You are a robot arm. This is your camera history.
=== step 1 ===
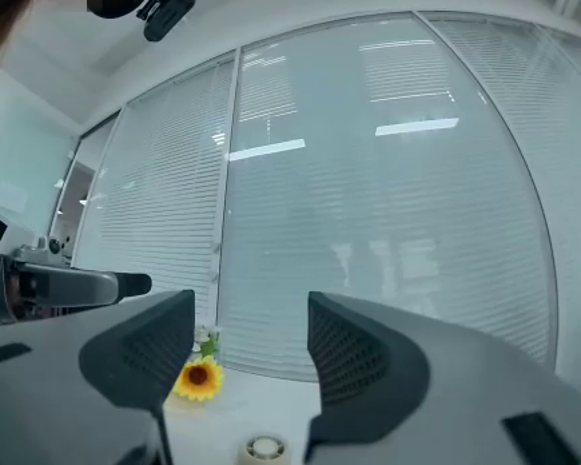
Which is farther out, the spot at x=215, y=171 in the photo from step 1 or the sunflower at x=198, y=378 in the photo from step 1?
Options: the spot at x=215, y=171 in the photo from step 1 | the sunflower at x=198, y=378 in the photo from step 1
the spot at x=215, y=171 in the photo from step 1
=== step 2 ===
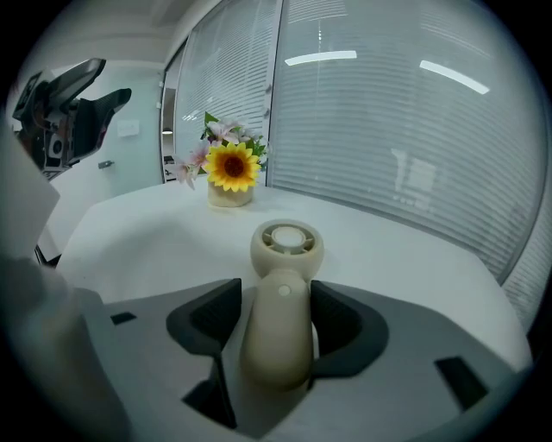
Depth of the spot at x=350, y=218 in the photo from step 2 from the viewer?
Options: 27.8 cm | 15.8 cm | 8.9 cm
27.8 cm
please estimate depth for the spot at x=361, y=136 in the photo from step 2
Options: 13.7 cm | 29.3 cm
29.3 cm
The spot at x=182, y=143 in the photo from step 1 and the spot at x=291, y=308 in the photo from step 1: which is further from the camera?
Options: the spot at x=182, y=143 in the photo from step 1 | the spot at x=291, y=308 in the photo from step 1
the spot at x=182, y=143 in the photo from step 1
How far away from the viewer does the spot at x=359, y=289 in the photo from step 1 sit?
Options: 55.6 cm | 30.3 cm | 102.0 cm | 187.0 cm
55.6 cm
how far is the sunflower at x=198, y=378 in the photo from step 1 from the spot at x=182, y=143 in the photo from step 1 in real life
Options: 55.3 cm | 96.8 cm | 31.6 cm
96.8 cm
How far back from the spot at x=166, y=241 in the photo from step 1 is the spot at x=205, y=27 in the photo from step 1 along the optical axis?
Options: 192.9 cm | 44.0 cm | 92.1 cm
44.0 cm
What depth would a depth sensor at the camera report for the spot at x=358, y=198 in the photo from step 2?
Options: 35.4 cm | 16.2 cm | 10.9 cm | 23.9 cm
35.4 cm
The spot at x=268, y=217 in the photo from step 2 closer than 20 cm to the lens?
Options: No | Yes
No
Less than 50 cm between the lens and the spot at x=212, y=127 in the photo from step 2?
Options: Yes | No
Yes
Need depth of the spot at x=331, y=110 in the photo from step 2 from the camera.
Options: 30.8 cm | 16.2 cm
30.8 cm
